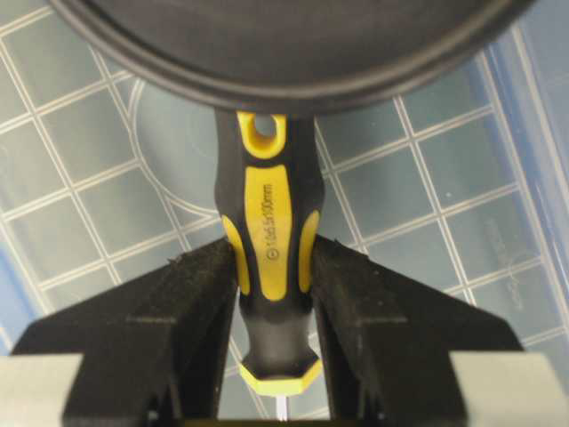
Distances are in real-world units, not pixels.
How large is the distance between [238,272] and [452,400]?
0.072 metres

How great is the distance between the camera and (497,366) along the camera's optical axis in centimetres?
7.8

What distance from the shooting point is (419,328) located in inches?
3.42

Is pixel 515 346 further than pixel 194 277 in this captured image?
No

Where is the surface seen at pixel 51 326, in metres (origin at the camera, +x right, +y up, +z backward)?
(-0.035, -0.016, -0.087)

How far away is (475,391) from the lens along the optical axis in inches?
3.04

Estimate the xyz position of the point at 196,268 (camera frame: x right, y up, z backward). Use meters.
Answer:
(-0.018, -0.010, -0.120)

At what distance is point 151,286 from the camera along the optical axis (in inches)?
4.24

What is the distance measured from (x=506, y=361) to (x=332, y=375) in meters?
0.049

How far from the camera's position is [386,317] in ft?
0.301

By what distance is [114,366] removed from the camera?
7.8 cm

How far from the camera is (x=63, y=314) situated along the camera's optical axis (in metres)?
0.092

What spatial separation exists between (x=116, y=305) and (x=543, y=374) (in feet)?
0.218

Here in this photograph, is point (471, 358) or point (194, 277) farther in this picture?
point (194, 277)

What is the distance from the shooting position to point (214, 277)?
121 millimetres
